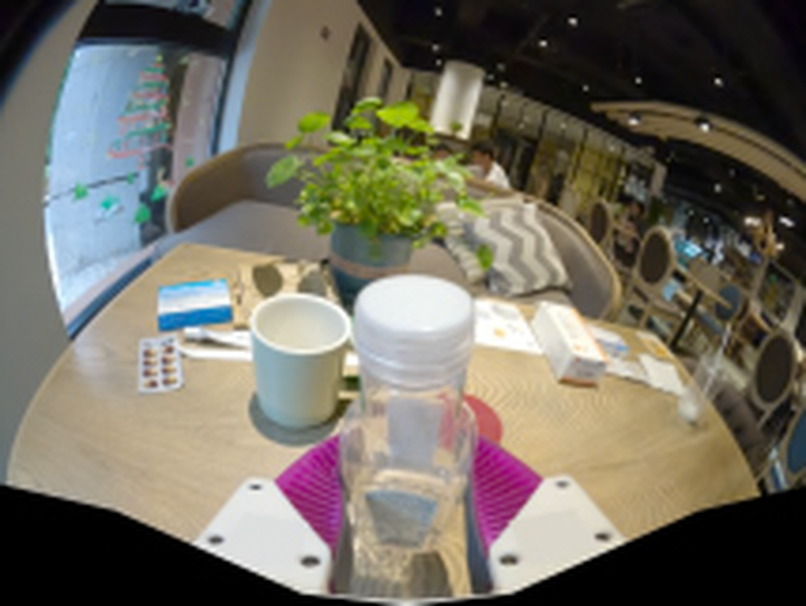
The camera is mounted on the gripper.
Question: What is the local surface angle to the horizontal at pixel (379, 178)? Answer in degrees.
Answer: 45 deg

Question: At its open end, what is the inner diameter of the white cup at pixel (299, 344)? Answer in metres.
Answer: 0.079 meters

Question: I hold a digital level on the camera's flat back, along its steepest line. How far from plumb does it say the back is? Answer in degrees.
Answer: 29 deg

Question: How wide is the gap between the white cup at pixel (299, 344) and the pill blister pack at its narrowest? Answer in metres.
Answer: 0.091 meters

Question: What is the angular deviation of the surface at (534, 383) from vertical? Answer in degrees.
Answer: 90 deg

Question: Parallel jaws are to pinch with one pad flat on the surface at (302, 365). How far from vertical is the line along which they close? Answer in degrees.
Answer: 88 deg

